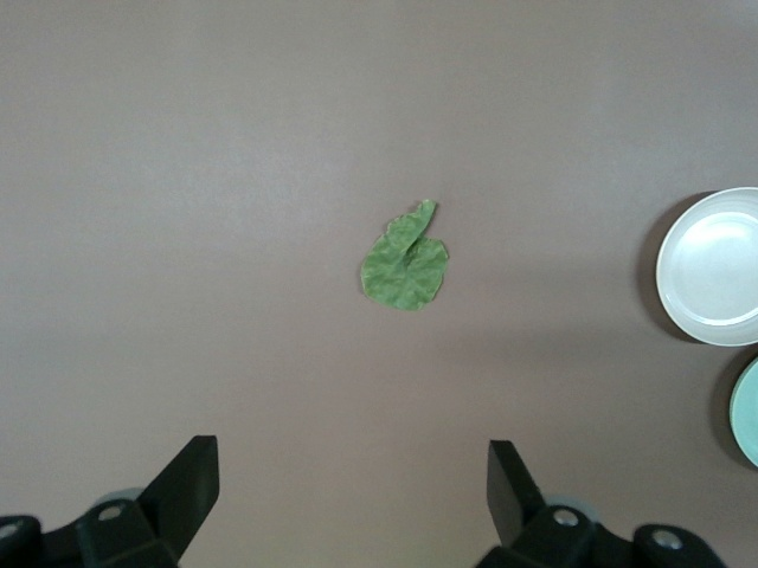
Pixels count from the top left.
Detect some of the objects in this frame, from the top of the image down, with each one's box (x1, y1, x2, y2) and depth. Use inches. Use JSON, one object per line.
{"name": "white plate", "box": [656, 187, 758, 346], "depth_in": 22.8}
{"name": "green leaf", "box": [361, 200, 449, 311], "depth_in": 23.8}

